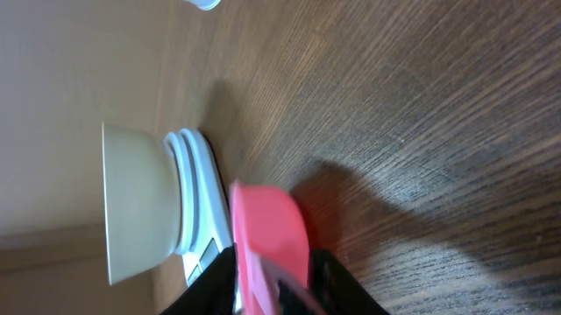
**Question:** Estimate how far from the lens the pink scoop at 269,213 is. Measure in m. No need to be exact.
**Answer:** 0.14

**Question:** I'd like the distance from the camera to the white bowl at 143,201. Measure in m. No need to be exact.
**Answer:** 0.25

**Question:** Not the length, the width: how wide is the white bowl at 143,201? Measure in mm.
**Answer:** 64

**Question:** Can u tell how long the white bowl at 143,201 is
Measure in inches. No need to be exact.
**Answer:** 5

